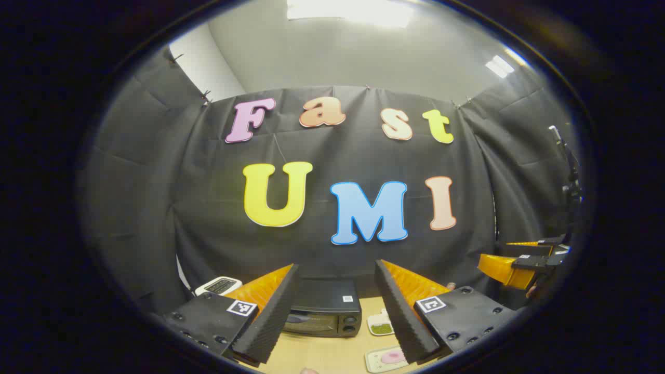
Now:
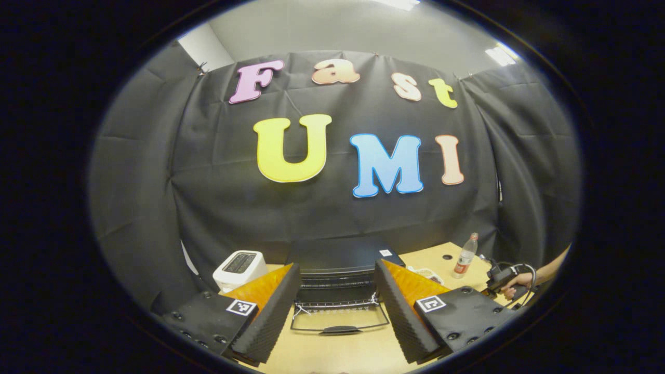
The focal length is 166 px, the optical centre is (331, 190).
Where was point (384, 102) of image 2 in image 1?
[370, 144]
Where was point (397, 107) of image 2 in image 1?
[383, 149]
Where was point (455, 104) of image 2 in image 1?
[451, 138]
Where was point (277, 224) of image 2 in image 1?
[259, 260]
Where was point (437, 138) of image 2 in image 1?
[427, 181]
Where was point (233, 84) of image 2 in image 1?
[230, 122]
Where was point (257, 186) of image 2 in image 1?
[245, 224]
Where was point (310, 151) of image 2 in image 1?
[290, 200]
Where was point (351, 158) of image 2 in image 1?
[331, 207]
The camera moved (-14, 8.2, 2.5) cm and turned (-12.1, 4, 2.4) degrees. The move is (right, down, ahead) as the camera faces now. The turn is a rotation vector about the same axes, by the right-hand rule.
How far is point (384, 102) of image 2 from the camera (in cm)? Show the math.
In image 1: (370, 144)
Lens distortion: too large to triangulate
Estimated depth ≈ 69.7 cm
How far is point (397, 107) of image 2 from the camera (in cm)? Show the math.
In image 1: (383, 149)
Lens distortion: too large to triangulate
Estimated depth ≈ 70.2 cm
